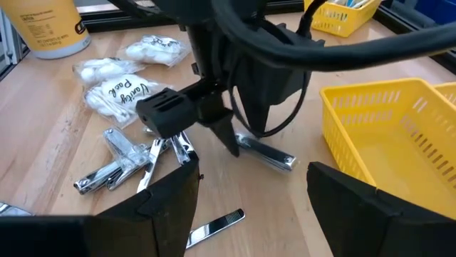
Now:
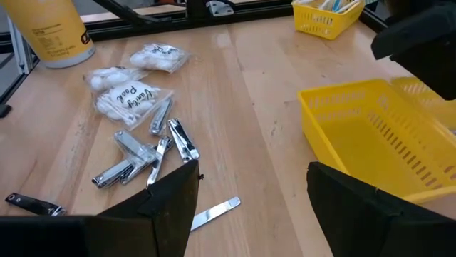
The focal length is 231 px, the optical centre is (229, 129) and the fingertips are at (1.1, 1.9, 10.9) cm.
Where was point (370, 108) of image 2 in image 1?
[405, 112]
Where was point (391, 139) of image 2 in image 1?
[428, 150]
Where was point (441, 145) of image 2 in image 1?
out of view
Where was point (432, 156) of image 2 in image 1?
out of view
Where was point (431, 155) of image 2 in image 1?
out of view
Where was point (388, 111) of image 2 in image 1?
[426, 117]
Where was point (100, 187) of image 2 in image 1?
[83, 192]
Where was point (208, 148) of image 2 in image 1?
[208, 151]
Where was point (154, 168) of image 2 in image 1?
[146, 171]
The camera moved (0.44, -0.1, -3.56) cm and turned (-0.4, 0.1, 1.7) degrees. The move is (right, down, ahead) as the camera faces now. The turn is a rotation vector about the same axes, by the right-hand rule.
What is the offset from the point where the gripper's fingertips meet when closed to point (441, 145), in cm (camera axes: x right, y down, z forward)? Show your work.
Same point in image 1: out of view, so can't triangulate
Estimated depth ≈ 21.6 cm
Right of the camera ≈ 20.1 cm
Down from the camera ≈ 1.5 cm
Offset = (right, down, depth) - fingertips = (20.1, 1.5, 21.6) - (1.1, 1.9, 10.9) = (19.0, -0.4, 10.7) cm
Would closing now pinch that exact spot? no
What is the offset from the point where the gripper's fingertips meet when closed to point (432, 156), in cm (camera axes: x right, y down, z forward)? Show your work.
Same point in image 1: out of view, so can't triangulate
Estimated depth ≈ 22.4 cm
Right of the camera ≈ 20.0 cm
Down from the camera ≈ 2.7 cm
Offset = (right, down, depth) - fingertips = (20.0, 2.7, 22.4) - (1.1, 1.9, 10.9) = (18.9, 0.8, 11.5) cm
Would closing now pinch that exact spot? no
